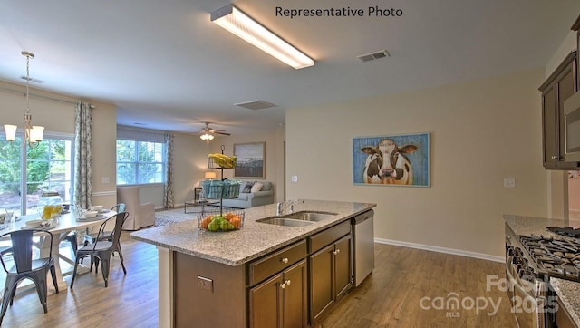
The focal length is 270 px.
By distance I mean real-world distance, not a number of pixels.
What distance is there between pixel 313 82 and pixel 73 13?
2823 millimetres

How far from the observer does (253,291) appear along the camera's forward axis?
1.64 meters

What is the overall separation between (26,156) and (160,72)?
2.82m

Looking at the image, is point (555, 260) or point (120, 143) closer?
point (555, 260)

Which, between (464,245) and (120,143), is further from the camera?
(120,143)

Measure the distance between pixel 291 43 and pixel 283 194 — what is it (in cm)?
634

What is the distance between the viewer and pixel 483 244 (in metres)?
3.97

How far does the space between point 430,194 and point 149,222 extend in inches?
231

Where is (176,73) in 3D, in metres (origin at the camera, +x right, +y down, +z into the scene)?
(-1.54, -1.22, 3.70)

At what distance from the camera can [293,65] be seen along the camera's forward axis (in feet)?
10.7

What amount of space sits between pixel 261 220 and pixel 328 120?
3.31 meters

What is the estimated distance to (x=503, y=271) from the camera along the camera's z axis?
3.50 metres

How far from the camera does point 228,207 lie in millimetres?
9141

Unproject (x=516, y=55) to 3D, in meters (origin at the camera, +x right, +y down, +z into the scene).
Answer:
(2.63, -1.26, 3.19)

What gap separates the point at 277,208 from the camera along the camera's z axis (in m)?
3.12

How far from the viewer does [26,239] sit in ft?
8.33

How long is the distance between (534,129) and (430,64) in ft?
5.58

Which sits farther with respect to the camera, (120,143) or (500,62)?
(120,143)

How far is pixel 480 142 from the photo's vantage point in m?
4.00

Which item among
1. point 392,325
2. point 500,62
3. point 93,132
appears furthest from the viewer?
point 93,132

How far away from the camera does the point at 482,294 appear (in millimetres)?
2906

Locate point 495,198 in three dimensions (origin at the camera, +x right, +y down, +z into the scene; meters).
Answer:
(2.93, 0.50, 3.91)

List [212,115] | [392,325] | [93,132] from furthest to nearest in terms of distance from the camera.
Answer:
[212,115], [93,132], [392,325]
